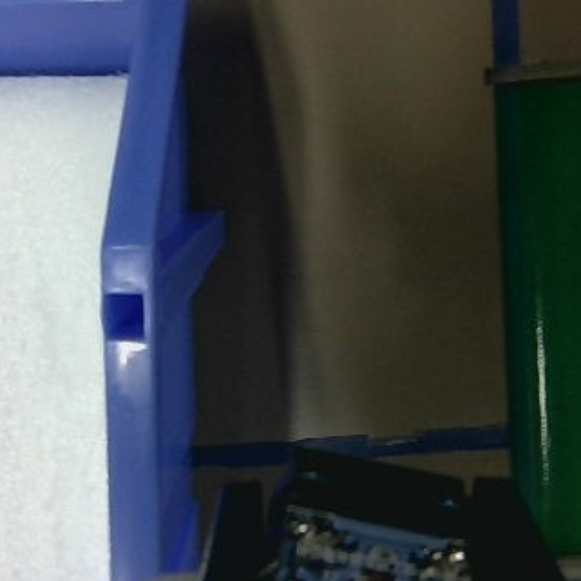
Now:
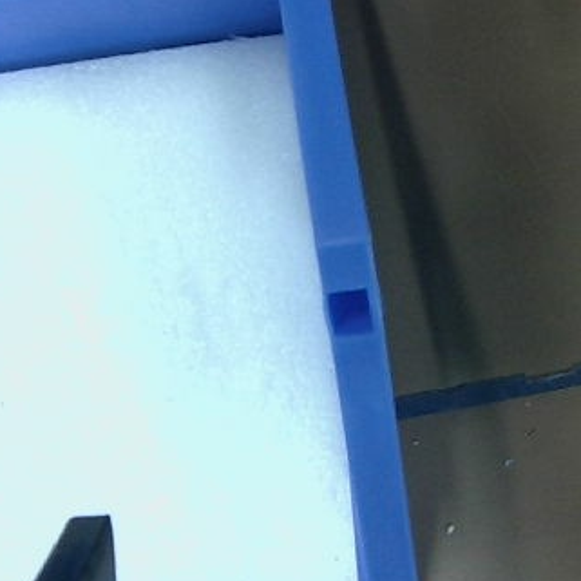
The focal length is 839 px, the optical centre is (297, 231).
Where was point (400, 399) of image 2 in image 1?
[245, 445]
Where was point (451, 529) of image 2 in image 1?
out of view
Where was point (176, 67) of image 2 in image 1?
[61, 94]
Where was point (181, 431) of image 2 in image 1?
[20, 448]
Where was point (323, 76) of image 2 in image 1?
[155, 100]
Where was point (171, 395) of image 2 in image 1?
[14, 410]
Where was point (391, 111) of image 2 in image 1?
[267, 166]
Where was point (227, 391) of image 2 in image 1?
[69, 413]
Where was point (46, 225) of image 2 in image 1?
out of view
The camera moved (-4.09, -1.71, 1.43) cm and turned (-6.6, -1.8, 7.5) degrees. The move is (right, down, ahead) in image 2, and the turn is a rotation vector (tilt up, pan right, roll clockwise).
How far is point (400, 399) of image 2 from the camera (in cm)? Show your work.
Same point in image 1: (245, 445)
Lens distortion: small
Without the rotation = (245, 445) rotated by (6.6, 1.8, -7.5) degrees = (294, 348)
Parallax in x = 294 - 400 = -106 px
Pixels from centre = 294 - 297 = -3 px
Depth = (focal length * move right - pixels from centre * move ahead) / parallax = (839 * (-4.09) - (-3) * 1.43) / (-106) = (-3431.51 - (-4.29)) / (-106) = -3427.22 / (-106) = 32.3 cm
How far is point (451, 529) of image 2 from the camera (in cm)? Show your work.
Same point in image 1: out of view, so can't triangulate
Depth by eye: about 34.0 cm
